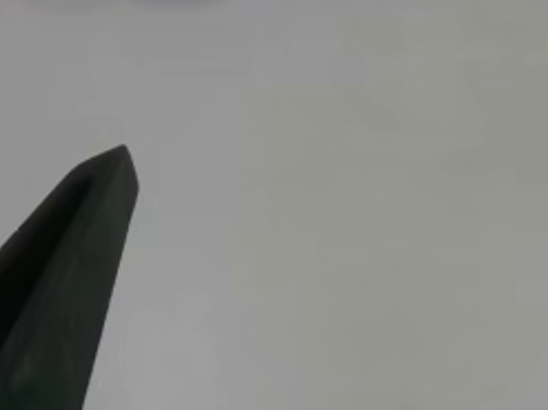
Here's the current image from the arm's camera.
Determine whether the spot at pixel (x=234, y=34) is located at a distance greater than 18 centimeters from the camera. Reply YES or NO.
YES

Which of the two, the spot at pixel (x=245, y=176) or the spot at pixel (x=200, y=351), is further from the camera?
the spot at pixel (x=245, y=176)

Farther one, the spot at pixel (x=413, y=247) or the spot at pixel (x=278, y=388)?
the spot at pixel (x=413, y=247)

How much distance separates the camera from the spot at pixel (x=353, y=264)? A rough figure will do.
30 centimeters

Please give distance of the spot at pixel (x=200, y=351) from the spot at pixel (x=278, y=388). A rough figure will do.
3 centimeters

